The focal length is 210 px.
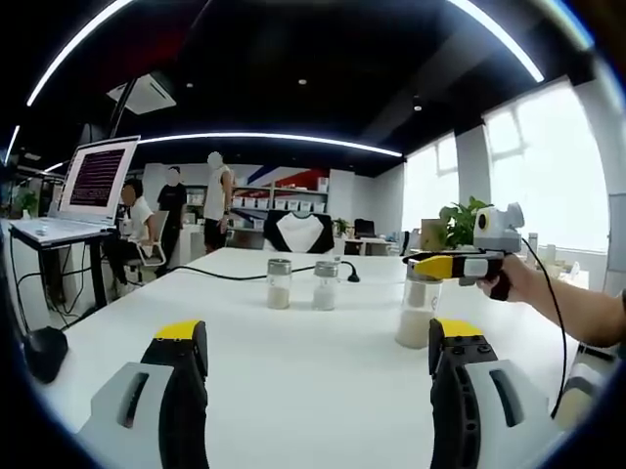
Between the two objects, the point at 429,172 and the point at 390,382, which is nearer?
the point at 390,382

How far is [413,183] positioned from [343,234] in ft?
6.34

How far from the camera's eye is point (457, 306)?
37.7 cm

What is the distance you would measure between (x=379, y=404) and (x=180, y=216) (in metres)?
3.27

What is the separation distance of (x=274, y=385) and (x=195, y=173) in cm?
571.2

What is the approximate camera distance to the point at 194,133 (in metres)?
3.23

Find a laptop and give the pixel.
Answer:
(86, 191)

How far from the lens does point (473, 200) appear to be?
80.6cm

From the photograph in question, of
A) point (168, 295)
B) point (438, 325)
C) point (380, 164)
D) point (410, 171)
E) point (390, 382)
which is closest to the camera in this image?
point (438, 325)

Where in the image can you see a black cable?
(238, 278)

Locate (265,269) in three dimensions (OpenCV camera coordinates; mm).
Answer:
(-184, 125, 676)

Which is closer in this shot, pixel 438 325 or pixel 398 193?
pixel 438 325

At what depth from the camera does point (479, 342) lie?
0.07 meters

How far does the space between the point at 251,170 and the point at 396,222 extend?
3748 millimetres

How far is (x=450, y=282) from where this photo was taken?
608 millimetres

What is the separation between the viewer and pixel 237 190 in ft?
16.07

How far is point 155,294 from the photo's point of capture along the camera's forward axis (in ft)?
0.97

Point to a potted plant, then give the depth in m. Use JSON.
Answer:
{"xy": [460, 223], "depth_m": 0.790}

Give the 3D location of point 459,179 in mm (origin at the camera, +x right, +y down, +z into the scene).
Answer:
(2088, -796, 2506)

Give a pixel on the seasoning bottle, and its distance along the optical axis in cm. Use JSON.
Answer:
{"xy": [418, 313], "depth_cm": 23.9}

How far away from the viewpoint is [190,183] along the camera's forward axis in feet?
14.83
